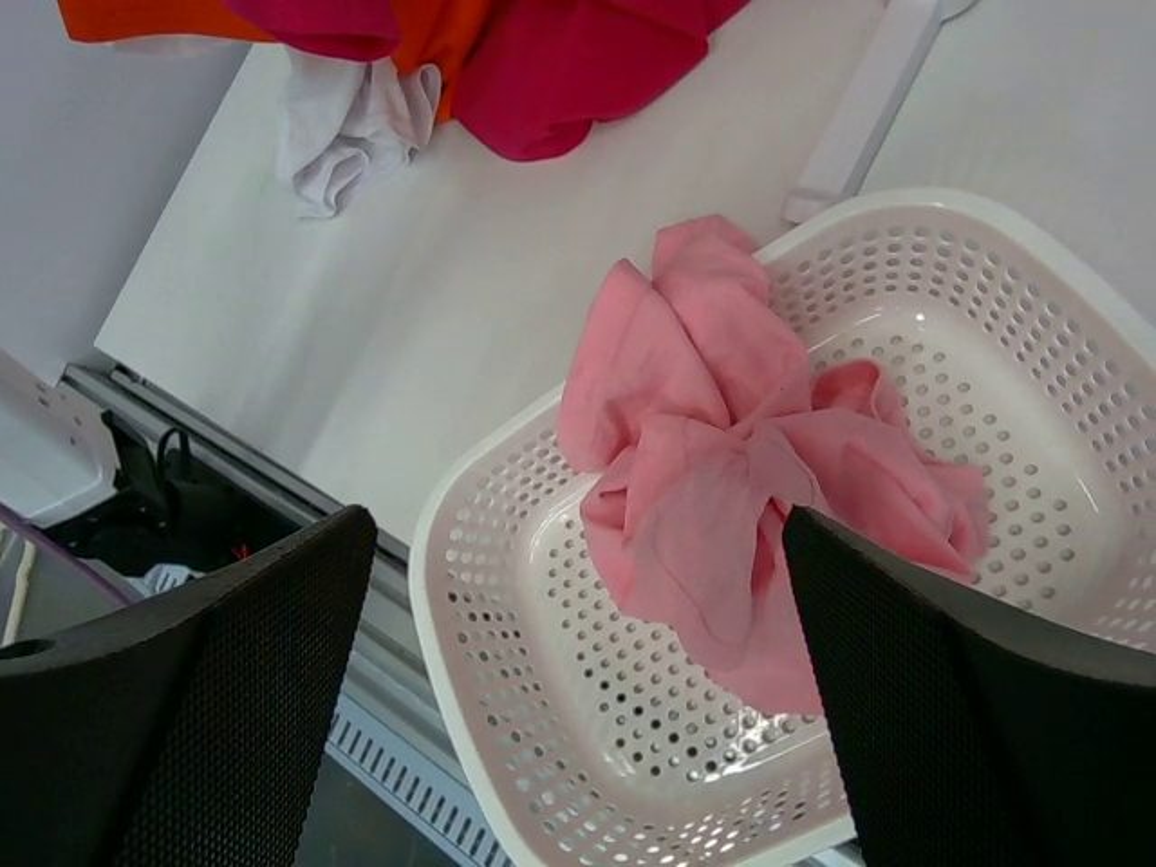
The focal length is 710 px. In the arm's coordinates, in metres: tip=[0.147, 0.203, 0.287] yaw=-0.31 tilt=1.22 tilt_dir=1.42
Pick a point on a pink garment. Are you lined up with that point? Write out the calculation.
Pink garment: at (705, 423)
Where the gripper would land if lowered vertically: (740, 581)
Error right in the image ≈ -0.019 m
Error up in the image ≈ 0.079 m
Image right, in the arm's axes = (cos(yaw), sin(yaw)) = (cos(-0.31), sin(-0.31)) = (0.952, -0.305)
Image up, in the arm's axes = (-sin(yaw), cos(yaw)) = (0.305, 0.952)
Move = error right * image right + error up * image up = -0.019 * (0.952, -0.305) + 0.079 * (0.305, 0.952) = (0.006, 0.081) m
New position = tip + move = (0.147, 0.203) + (0.006, 0.081) = (0.153, 0.284) m
Length of the move = sqrt(0.006^2 + 0.081^2) = 0.081 m
Lined up (within 0.02 m)? 0.081 >= 0.02, so no
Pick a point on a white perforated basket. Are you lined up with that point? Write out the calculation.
White perforated basket: at (604, 754)
Where the gripper would land if lowered vertically: (740, 581)
Error right in the image ≈ -0.108 m
Error up in the image ≈ -0.081 m
Image right, in the arm's axes = (cos(yaw), sin(yaw)) = (cos(-0.31), sin(-0.31)) = (0.952, -0.305)
Image up, in the arm's axes = (-sin(yaw), cos(yaw)) = (0.305, 0.952)
Move = error right * image right + error up * image up = -0.108 * (0.952, -0.305) + (-0.081) * (0.305, 0.952) = (-0.128, -0.044) m
New position = tip + move = (0.147, 0.203) + (-0.128, -0.044) = (0.019, 0.159) m
Length of the move = sqrt((-0.128)^2 + (-0.044)^2) = 0.135 m
Lined up (within 0.02 m)? 0.135 >= 0.02, so no
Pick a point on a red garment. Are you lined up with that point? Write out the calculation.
Red garment: at (555, 67)
Where the gripper would land if lowered vertically: (740, 581)
Error right in the image ≈ -0.113 m
Error up in the image ≈ 0.352 m
Image right, in the arm's axes = (cos(yaw), sin(yaw)) = (cos(-0.31), sin(-0.31)) = (0.952, -0.305)
Image up, in the arm's axes = (-sin(yaw), cos(yaw)) = (0.305, 0.952)
Move = error right * image right + error up * image up = -0.113 * (0.952, -0.305) + 0.352 * (0.305, 0.952) = (0.000, 0.370) m
New position = tip + move = (0.147, 0.203) + (0.000, 0.370) = (0.147, 0.573) m
Length of the move = sqrt(0.000^2 + 0.370^2) = 0.370 m
Lined up (within 0.02 m)? 0.370 >= 0.02, so no
